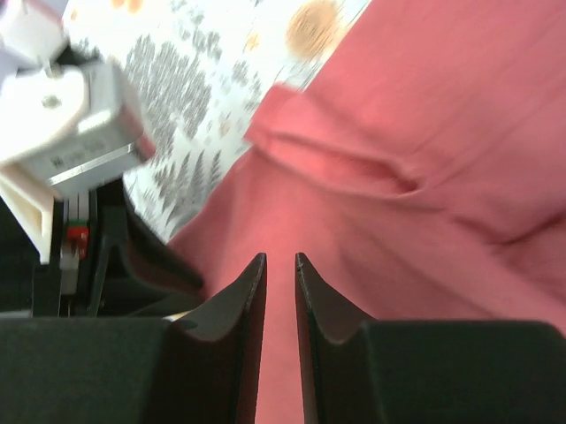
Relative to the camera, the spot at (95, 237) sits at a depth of 15.4 cm.
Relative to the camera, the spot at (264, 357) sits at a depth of 22.3 cm.
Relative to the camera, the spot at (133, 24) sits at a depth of 36.0 cm.
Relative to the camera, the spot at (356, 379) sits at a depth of 3.8 cm.
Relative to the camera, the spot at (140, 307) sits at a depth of 21.3 cm.
